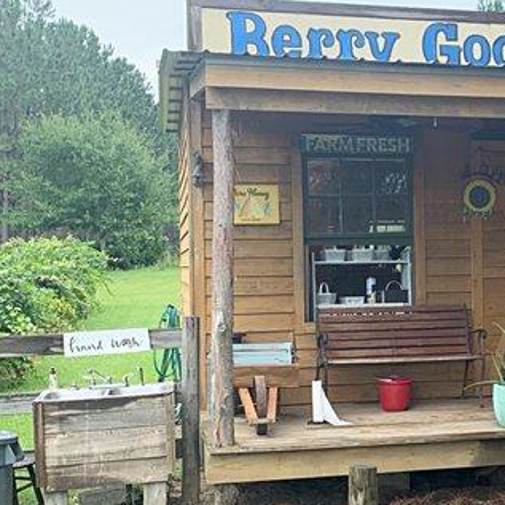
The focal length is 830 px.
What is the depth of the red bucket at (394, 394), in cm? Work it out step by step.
Edges: (394, 376), (394, 412)
Real span ≈ 28.5 cm
Span in pixels = 412 − 376 = 36 px
Depth = focal length × real span ÷ span in pixels = 830 × 28.5 ÷ 36 = 657.1 cm
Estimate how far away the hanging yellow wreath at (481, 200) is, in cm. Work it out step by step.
Edges: (482, 176), (482, 217)
Real span ≈ 35.8 cm
Span in pixels = 217 − 176 = 41 px
Depth = focal length × real span ÷ span in pixels = 830 × 35.8 ÷ 41 = 724.7 cm
